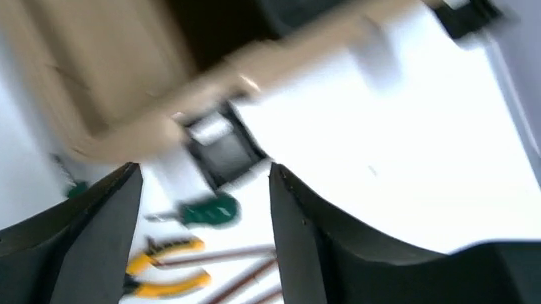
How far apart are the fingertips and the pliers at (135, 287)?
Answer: 0.304 m
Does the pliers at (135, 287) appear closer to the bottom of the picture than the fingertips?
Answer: yes
